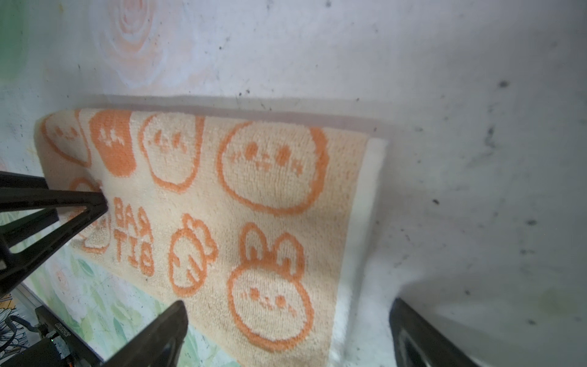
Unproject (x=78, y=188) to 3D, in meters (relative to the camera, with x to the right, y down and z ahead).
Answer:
(-0.180, -0.005, 0.177)

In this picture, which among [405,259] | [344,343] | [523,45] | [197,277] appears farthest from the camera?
[197,277]

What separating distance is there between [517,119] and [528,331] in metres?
0.07

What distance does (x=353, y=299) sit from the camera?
102mm

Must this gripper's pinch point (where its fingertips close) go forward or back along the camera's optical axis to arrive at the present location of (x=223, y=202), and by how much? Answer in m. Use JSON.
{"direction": "forward", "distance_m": 0.018}

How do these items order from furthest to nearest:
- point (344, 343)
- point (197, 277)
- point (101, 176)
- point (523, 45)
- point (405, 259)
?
1. point (101, 176)
2. point (197, 277)
3. point (344, 343)
4. point (405, 259)
5. point (523, 45)

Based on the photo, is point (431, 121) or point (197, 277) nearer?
point (431, 121)

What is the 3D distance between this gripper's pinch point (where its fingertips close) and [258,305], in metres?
0.03

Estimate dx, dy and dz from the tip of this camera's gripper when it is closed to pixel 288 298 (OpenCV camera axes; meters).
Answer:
(0.001, 0.003, 0.017)

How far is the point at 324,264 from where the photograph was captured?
0.10m

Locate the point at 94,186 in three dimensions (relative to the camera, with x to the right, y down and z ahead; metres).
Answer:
(-0.162, -0.006, 0.172)

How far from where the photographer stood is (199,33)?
108 mm

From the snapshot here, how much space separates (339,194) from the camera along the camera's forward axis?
0.289ft

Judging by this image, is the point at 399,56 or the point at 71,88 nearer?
the point at 399,56

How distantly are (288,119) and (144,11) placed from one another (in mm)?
111

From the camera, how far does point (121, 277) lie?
0.20m

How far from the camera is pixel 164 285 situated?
16.4 centimetres

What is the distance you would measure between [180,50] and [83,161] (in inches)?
4.84

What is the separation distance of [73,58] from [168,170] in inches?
5.36

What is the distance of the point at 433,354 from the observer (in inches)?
2.57

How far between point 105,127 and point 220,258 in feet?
0.37

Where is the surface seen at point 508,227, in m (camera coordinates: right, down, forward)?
(0.077, 0.011, 0.072)

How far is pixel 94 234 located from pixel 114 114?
134 mm

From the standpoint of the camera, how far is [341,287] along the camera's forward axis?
3.95 inches

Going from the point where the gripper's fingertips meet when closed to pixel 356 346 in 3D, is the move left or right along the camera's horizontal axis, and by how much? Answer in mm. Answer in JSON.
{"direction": "right", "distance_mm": 37}

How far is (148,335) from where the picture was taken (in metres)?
0.07

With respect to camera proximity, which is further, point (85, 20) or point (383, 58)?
point (85, 20)
